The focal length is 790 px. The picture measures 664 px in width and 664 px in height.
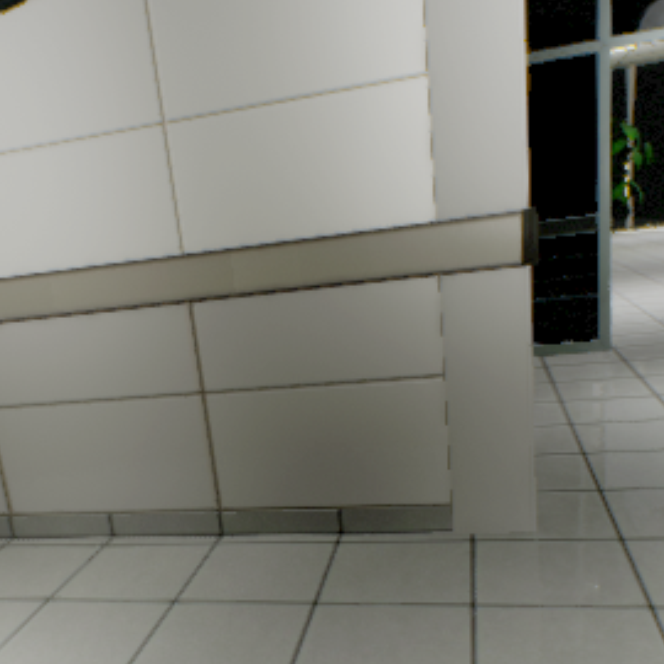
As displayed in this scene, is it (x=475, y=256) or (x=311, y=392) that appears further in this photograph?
(x=311, y=392)

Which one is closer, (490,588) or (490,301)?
(490,588)

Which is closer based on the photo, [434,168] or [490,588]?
[490,588]

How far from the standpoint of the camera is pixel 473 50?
2.76m

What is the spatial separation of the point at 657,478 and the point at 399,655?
1.71m

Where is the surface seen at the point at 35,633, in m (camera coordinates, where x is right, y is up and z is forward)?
(-1.00, -1.02, 2.43)

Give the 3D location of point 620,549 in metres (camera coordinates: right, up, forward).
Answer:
(0.97, -0.76, 2.75)

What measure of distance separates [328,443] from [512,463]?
0.68 m

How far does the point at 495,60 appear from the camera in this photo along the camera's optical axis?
2.75 m

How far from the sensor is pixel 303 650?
222cm

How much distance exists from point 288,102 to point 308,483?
139 centimetres

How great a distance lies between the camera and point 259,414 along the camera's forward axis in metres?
3.07

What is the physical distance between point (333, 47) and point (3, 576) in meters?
2.30

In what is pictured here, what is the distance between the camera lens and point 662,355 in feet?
18.8

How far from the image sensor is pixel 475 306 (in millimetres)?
2870

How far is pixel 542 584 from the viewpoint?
8.34ft

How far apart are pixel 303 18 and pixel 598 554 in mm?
2057

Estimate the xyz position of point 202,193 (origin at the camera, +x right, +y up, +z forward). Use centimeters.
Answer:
(-49, 49, 298)

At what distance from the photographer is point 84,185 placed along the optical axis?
9.98ft

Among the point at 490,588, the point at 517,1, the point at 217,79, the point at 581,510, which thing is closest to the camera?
the point at 490,588

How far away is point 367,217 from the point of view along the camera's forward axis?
2.91 m

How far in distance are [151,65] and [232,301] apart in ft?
2.86

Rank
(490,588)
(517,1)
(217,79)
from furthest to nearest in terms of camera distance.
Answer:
(217,79), (517,1), (490,588)
